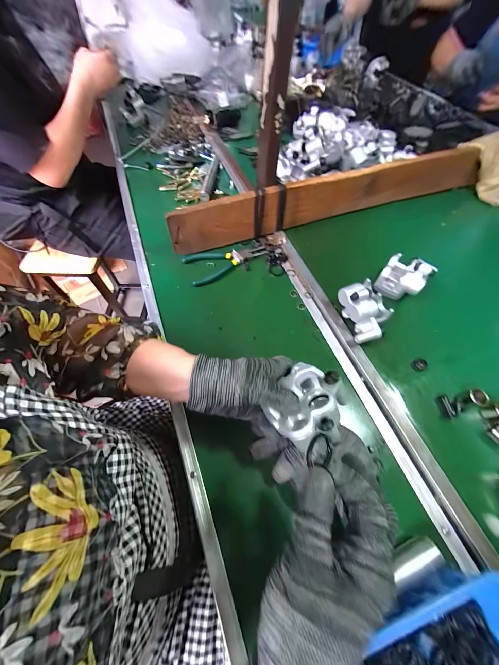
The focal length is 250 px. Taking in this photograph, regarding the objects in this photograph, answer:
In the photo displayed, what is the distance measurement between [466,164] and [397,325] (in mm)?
483

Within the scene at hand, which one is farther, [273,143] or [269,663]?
[273,143]

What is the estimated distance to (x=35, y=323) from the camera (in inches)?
8.34

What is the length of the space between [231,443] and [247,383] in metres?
0.15

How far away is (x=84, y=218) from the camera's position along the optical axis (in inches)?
28.80

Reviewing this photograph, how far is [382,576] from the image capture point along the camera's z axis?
0.489ft

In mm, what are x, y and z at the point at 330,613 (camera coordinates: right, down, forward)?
(45, 155, 138)

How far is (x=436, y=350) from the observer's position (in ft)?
1.38

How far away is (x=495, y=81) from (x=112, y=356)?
4.752ft

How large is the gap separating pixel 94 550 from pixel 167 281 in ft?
1.26

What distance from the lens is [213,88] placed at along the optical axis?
0.86 m

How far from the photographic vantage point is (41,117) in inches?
20.30

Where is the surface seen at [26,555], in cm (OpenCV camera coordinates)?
(-12.6, 12.6, 14.2)

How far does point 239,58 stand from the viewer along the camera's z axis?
2.880 feet

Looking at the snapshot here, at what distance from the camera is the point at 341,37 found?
2.626ft

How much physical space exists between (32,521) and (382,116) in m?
1.08

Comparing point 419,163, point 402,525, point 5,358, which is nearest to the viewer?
point 5,358

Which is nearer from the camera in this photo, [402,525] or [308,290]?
[402,525]

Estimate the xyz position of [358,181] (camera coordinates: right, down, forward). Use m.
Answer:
(0.224, -0.309, 0.515)

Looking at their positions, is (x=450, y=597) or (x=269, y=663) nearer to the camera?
(x=269, y=663)

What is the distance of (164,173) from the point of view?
64.9 centimetres

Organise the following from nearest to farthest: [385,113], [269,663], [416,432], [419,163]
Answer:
[269,663]
[416,432]
[419,163]
[385,113]

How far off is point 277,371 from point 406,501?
0.800 feet
